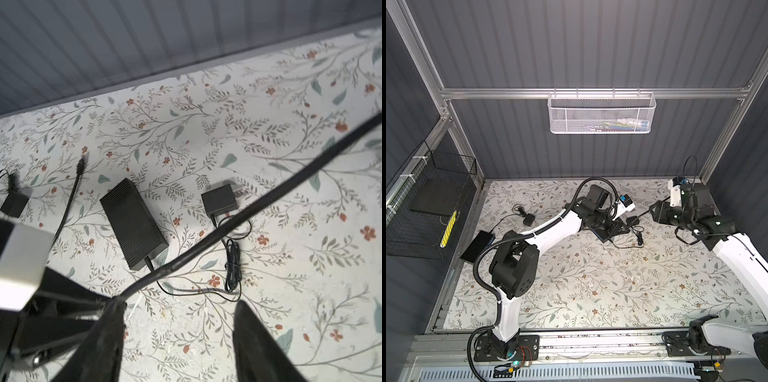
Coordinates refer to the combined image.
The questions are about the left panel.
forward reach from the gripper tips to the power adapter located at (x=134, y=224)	24.8 centimeters
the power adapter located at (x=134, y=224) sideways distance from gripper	left by 7.1 centimeters
